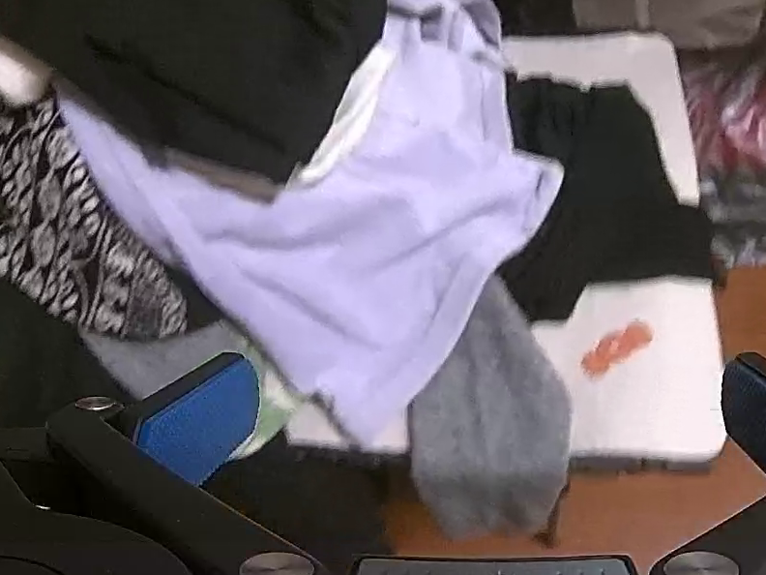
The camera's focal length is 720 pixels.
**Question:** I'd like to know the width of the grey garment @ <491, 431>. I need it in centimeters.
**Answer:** 12.1

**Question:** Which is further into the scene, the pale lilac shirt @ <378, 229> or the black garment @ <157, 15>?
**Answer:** pale lilac shirt

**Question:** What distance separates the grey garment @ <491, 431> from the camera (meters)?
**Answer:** 0.514

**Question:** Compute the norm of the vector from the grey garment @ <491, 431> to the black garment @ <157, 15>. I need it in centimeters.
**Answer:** 38.4

